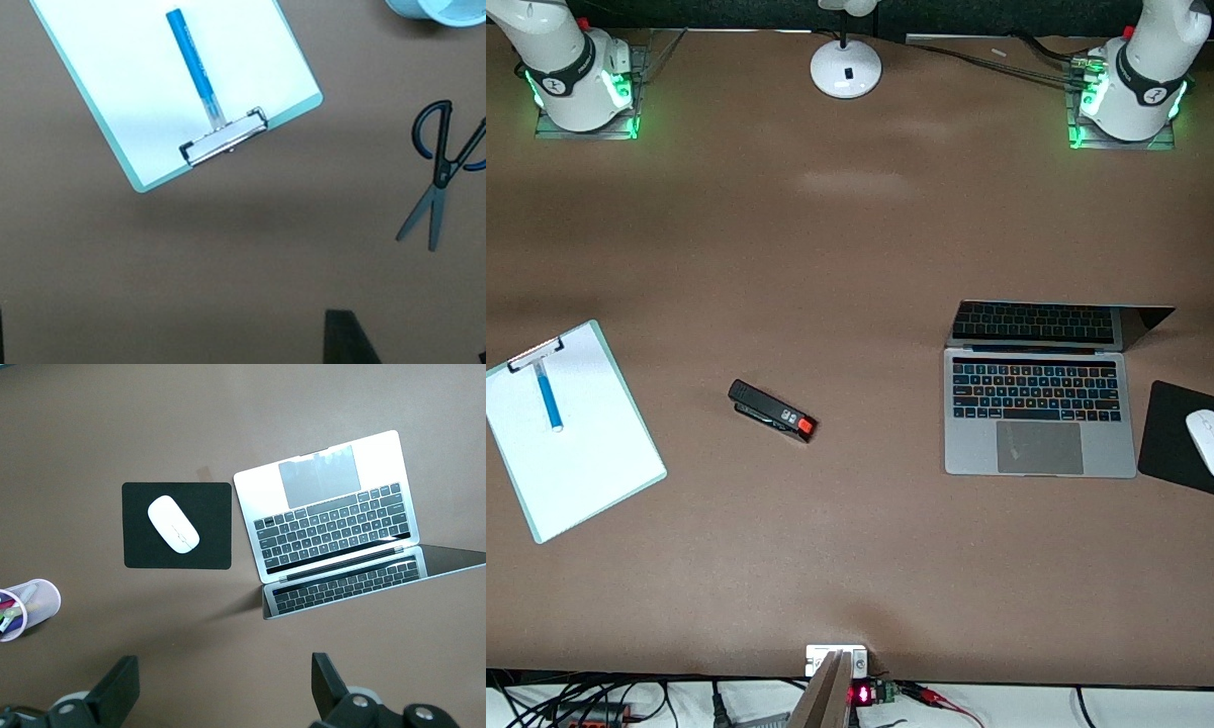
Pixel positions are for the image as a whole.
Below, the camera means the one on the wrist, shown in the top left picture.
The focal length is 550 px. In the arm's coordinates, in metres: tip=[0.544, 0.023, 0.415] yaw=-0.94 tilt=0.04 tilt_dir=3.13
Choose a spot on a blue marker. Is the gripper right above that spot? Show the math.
Blue marker: at (190, 64)
Going straight down, the gripper lands at: (200, 121)
Error right in the image ≈ -0.009 m
Error up in the image ≈ 0.061 m
Image right, in the arm's axes = (cos(yaw), sin(yaw)) = (cos(-0.94), sin(-0.94)) = (0.590, -0.808)
Image up, in the arm's axes = (-sin(yaw), cos(yaw)) = (0.808, 0.590)
Move = error right × image right + error up × image up = -0.009 × (0.590, -0.808) + 0.061 × (0.808, 0.590) = (0.044, 0.043) m
Target = tip + move = (0.544, 0.023) + (0.044, 0.043) = (0.588, 0.066) m
Length of the move = √(0.044² + 0.043²) = 0.062 m
Lined up (within 0.02 m)? 0.062 ≥ 0.02, so no
